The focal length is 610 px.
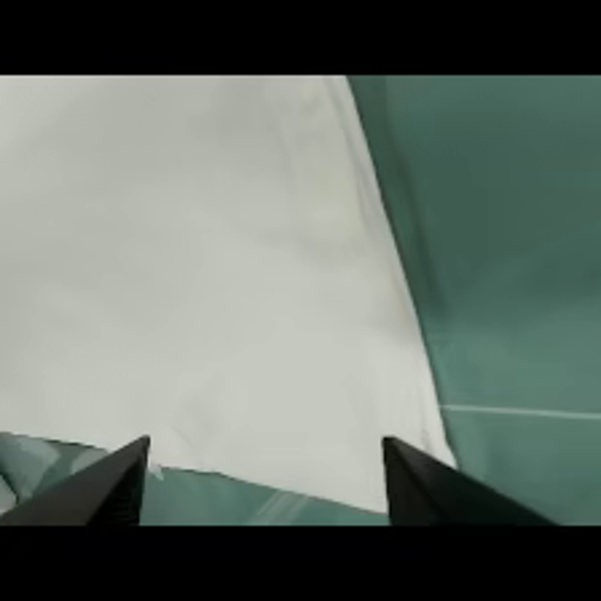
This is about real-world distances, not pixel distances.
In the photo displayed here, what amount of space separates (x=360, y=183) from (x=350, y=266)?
0.03 metres

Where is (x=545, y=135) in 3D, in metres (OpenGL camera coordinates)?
(0.066, 0.046, -0.144)

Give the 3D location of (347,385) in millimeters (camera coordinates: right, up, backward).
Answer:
(32, -19, -224)

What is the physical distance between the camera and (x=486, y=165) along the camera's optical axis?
155mm

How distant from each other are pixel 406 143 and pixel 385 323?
59mm

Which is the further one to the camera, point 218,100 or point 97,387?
point 97,387

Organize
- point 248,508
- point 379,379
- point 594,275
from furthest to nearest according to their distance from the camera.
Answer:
point 248,508 → point 379,379 → point 594,275

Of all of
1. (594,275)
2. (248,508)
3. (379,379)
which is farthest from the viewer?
(248,508)

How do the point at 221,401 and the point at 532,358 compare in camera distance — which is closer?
the point at 532,358

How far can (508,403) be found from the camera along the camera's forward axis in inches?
7.32

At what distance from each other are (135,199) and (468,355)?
0.469ft

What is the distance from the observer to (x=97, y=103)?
0.771 feet

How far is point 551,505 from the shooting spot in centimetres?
19.5

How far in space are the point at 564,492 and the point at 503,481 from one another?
1.9 centimetres

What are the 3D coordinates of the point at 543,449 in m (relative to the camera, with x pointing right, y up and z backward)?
(0.085, -0.035, -0.186)

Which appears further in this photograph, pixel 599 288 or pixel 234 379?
pixel 234 379

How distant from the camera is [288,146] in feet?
0.62

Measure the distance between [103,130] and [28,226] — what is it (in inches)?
3.59

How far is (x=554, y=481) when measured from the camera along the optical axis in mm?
190

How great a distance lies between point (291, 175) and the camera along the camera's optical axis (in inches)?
7.65

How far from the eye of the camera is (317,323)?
21.8cm

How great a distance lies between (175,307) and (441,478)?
0.14m

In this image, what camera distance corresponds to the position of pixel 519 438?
190 millimetres
